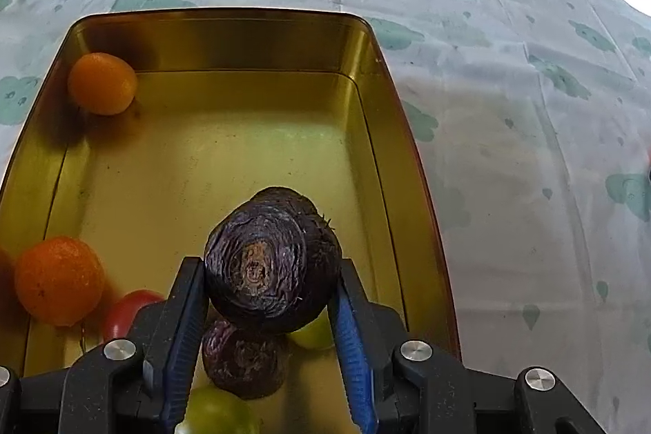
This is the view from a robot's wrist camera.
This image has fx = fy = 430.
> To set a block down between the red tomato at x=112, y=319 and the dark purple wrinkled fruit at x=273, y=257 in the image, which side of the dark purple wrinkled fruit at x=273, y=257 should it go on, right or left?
left
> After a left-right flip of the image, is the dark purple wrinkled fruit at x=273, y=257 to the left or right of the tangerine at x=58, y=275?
left
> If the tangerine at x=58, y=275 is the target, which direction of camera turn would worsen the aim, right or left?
right
